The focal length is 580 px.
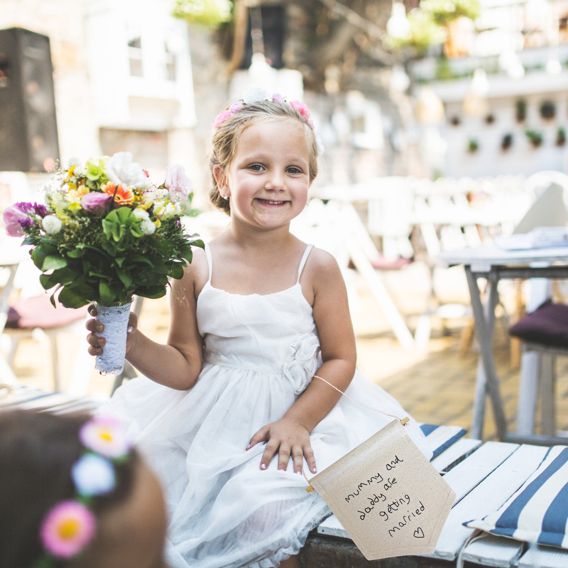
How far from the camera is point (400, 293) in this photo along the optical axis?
273 inches

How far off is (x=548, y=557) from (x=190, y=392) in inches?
33.4

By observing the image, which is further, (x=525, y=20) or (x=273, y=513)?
(x=525, y=20)

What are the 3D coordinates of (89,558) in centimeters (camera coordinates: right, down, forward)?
(-17, 24, 51)

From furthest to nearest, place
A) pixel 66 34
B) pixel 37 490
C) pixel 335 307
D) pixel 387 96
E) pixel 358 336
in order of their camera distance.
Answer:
pixel 387 96
pixel 66 34
pixel 358 336
pixel 335 307
pixel 37 490

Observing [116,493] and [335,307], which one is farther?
[335,307]

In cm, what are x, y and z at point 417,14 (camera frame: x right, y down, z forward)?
(200, -406, 878)

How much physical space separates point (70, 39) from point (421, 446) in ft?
21.8

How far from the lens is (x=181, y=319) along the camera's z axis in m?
1.51

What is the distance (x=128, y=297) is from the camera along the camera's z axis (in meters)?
1.24

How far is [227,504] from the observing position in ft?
3.94

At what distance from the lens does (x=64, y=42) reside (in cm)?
655

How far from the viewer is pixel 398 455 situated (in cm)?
118

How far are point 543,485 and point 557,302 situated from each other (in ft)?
8.75

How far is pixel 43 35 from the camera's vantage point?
17.3ft

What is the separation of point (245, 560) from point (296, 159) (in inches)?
37.1

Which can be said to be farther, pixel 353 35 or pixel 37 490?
pixel 353 35

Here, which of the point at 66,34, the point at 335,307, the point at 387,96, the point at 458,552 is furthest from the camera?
the point at 387,96

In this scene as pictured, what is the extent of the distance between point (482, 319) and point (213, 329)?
130 cm

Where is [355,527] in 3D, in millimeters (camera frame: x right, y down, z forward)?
(139, 470, 1125)

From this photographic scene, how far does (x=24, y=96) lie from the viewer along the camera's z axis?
5016 mm

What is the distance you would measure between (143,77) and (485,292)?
5.84 m

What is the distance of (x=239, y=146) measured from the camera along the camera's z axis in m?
1.51
